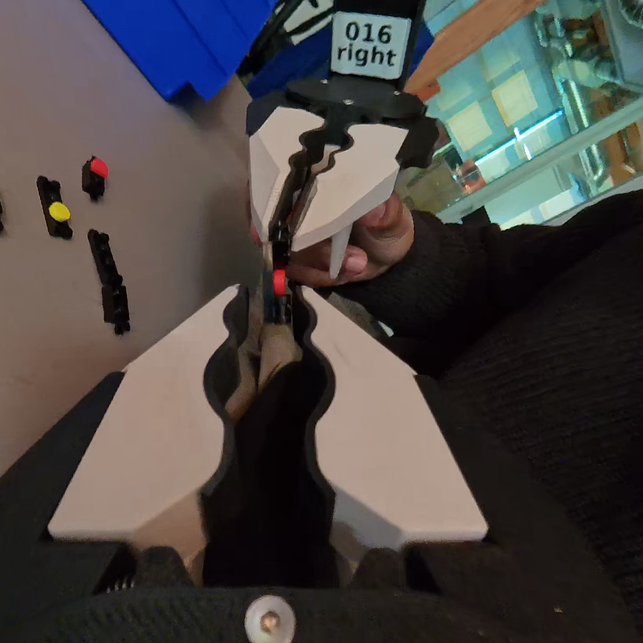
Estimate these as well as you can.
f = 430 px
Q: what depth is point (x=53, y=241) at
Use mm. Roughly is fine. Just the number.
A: 168
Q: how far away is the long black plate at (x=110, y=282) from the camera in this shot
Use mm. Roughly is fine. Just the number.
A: 178
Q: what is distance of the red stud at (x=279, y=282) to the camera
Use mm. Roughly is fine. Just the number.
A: 134
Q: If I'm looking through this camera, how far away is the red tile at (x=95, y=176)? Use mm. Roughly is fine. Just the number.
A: 197
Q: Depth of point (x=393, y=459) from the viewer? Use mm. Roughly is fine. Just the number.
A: 76
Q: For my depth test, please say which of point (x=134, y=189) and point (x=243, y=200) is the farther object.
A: point (x=243, y=200)
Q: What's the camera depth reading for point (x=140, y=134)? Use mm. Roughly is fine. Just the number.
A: 264
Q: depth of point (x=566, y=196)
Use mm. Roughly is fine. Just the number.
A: 4354
